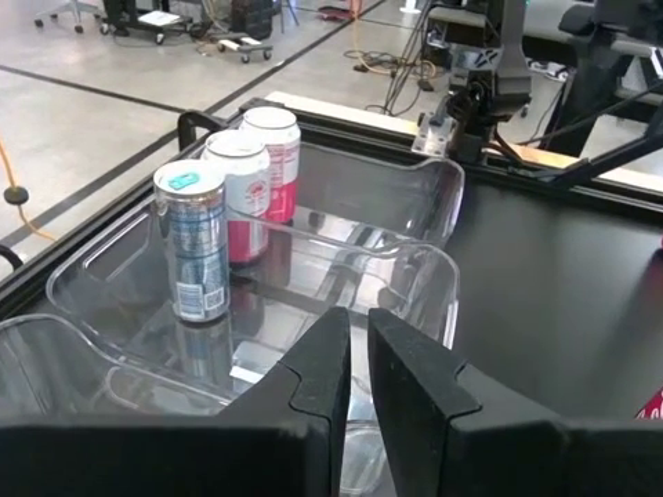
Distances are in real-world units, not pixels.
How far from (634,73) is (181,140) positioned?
98.6 cm

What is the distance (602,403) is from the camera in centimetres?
38.7

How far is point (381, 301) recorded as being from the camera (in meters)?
0.444

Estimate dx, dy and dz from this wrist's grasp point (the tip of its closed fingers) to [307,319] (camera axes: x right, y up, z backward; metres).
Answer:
(-0.031, -0.047, -0.313)

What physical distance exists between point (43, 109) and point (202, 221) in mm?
3311

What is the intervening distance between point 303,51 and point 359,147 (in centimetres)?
412.9

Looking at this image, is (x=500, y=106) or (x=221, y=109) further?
(x=221, y=109)

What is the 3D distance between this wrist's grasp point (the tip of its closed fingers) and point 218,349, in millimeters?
303

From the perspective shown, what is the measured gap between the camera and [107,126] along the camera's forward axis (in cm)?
284.5

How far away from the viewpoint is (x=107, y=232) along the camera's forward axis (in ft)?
1.103

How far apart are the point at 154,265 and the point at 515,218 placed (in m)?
0.478

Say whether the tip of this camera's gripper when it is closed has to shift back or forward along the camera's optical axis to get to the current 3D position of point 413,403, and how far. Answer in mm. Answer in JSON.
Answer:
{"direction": "back", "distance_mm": 37}

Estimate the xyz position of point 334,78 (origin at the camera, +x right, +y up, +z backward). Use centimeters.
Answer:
(2.6, 148.1, -390.3)

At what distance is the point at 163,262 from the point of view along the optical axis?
1.383 feet

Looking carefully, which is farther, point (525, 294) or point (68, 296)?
point (525, 294)

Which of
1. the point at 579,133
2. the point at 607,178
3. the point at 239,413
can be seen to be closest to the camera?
the point at 239,413

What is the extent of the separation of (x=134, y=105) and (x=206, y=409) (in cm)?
329.8

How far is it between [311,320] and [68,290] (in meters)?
0.205

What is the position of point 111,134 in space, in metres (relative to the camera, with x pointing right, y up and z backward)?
(-1.372, 0.708, -2.747)

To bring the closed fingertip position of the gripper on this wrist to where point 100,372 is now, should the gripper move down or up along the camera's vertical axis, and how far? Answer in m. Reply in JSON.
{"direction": "down", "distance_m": 0.066}

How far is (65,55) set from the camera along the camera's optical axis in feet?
12.569

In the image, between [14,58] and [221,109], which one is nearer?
[221,109]

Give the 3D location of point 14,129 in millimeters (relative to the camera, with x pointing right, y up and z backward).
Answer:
(-1956, 737, -2697)

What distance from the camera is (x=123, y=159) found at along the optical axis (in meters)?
2.530

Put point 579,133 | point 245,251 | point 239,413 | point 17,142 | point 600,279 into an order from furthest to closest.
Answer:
point 17,142, point 579,133, point 600,279, point 245,251, point 239,413

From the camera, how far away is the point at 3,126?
2.717m

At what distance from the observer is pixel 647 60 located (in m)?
1.012
